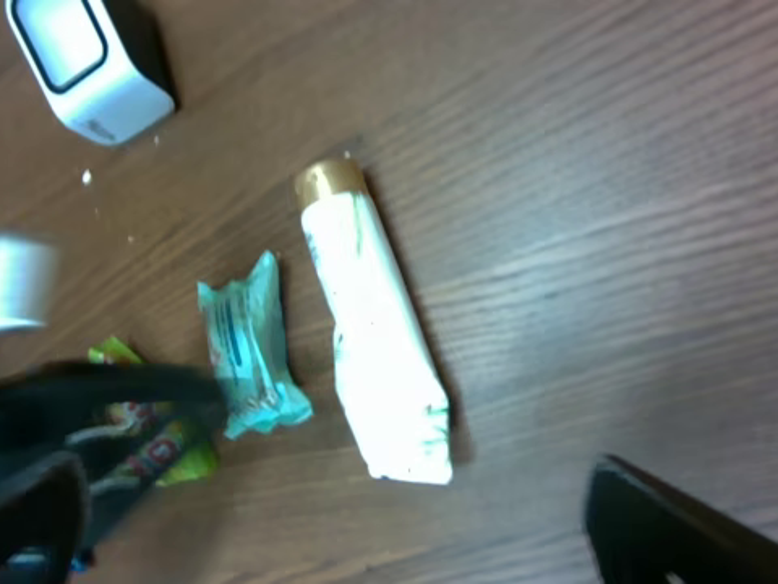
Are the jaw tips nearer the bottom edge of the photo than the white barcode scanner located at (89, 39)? Yes.
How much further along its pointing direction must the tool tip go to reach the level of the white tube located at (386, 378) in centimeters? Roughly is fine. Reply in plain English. 20cm in the pointing direction.
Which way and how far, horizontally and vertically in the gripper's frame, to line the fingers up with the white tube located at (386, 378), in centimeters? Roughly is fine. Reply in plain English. Move the gripper 3cm right and 11cm down.
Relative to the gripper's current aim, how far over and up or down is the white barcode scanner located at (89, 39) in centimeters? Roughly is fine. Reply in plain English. That's 19cm left and 8cm up.
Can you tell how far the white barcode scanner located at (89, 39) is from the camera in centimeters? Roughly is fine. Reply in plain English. 40cm or so.
